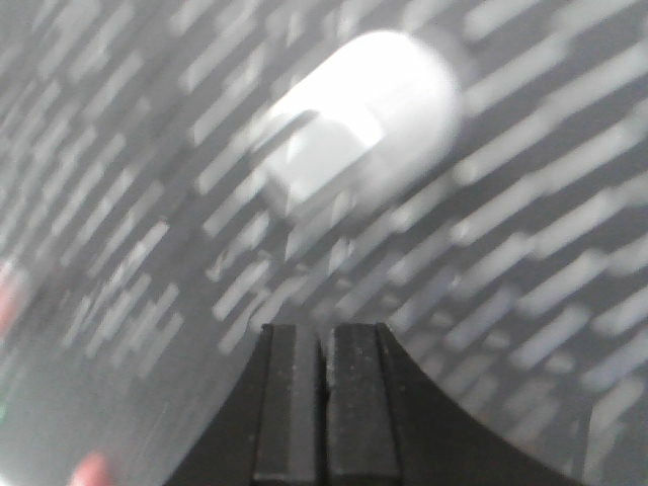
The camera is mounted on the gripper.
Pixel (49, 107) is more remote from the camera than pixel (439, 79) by 7.3 centimetres.
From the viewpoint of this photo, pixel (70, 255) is 22.0 centimetres away.
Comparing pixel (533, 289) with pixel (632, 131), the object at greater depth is pixel (533, 289).
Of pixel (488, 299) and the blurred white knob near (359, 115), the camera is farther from pixel (488, 299).
